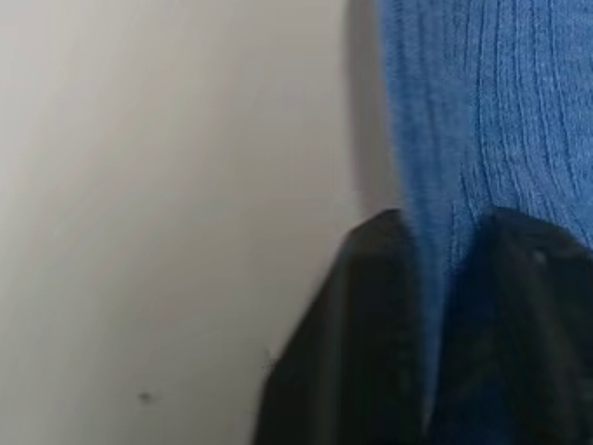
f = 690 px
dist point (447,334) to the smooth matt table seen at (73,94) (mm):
72
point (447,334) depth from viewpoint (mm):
84
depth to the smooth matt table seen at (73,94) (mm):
116
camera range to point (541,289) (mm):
70
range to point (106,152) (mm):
113
